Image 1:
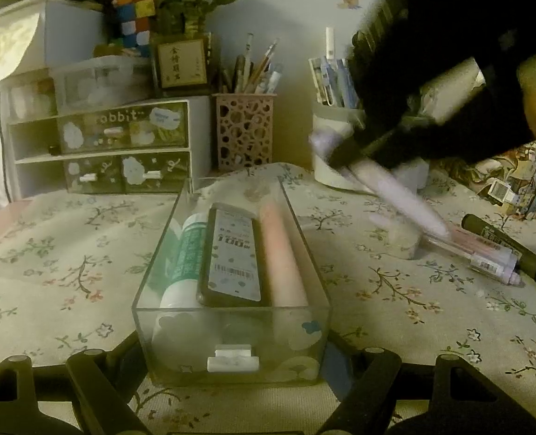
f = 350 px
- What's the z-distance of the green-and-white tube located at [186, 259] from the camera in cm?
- Somewhere near 15.6 cm.
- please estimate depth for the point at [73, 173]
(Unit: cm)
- Its depth is about 33.2 cm.
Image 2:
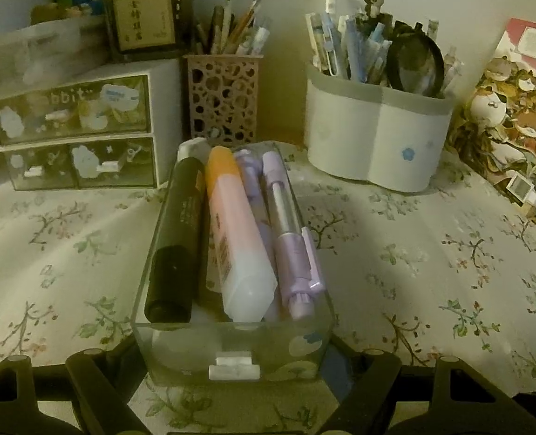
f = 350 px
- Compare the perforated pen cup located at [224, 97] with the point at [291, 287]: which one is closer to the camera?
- Pretty sure it's the point at [291, 287].
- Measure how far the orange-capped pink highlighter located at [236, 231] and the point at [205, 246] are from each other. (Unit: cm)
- Close to 2.1 cm.
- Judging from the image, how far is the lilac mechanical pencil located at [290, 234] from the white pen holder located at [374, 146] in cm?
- It comes to 16.9 cm.
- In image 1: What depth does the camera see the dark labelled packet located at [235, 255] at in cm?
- It's 16.6 cm away.
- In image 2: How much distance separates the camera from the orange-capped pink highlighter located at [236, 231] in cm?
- About 13.4 cm from the camera.
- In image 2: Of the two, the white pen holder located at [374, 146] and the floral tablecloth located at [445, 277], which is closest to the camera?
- The floral tablecloth is nearer the lens.
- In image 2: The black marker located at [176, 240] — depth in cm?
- It's about 13.8 cm away.
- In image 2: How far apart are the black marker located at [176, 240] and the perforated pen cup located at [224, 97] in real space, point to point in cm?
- About 22.7 cm apart.
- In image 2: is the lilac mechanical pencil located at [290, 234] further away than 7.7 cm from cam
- yes
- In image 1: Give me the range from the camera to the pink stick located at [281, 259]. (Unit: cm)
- That's 16.5 cm.
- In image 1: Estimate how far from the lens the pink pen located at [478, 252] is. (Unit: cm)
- That's 23.0 cm.
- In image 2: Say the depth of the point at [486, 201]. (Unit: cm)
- I'd estimate 29.8 cm.
